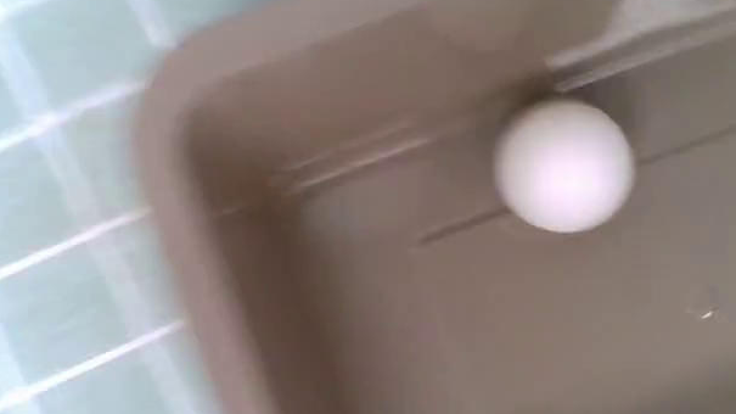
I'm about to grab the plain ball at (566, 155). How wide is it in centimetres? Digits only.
4.1

